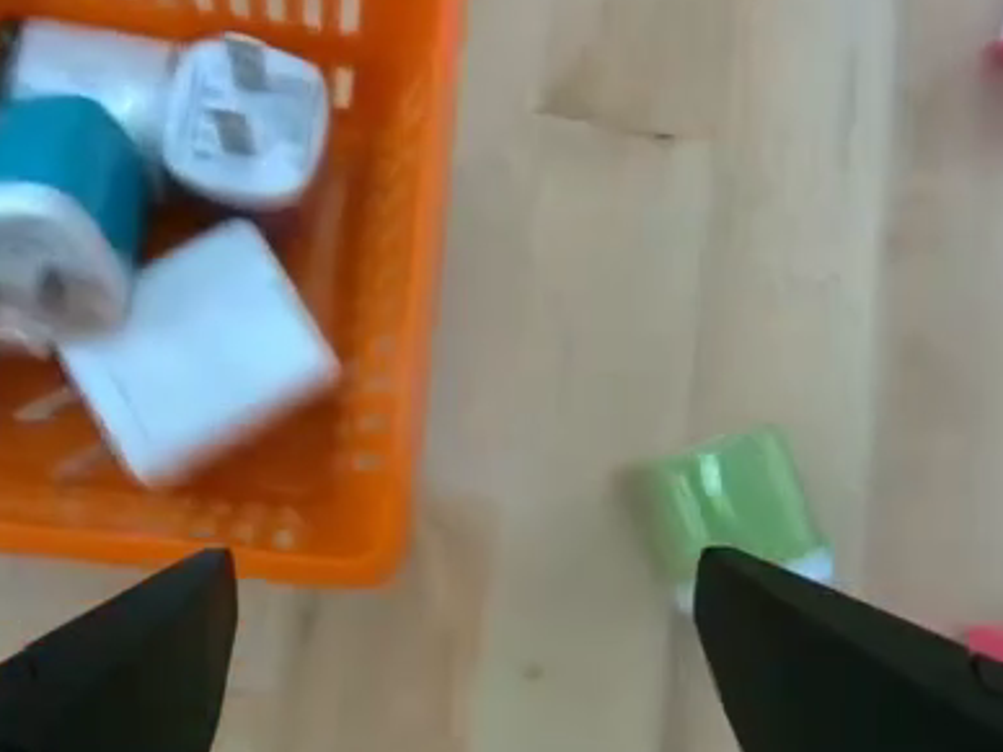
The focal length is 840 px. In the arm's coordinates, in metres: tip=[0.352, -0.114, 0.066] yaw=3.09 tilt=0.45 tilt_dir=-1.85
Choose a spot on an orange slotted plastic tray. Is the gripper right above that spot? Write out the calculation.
Orange slotted plastic tray: pixel (306, 500)
Spot straight below the gripper: (408, 549)
Offset right in the picture ≈ -0.023 m
Offset up in the picture ≈ 0.011 m
Picture right, in the arm's axes = (cos(yaw), sin(yaw)) = (cos(3.09), sin(3.09)) = (-0.999, 0.052)
Picture up, in the arm's axes = (-sin(yaw), cos(yaw)) = (-0.052, -0.999)
Move = offset right · picture right + offset up · picture up = -0.023 · (-0.999, 0.052) + 0.011 · (-0.052, -0.999) = (0.022, -0.012) m
New position = tip + move = (0.352, -0.114) + (0.022, -0.012) = (0.374, -0.126) m
Distance to move = √(0.022² + (-0.012)²) = 0.025 m
Lined up (within 0.02 m)? 0.025 ≥ 0.02, so no
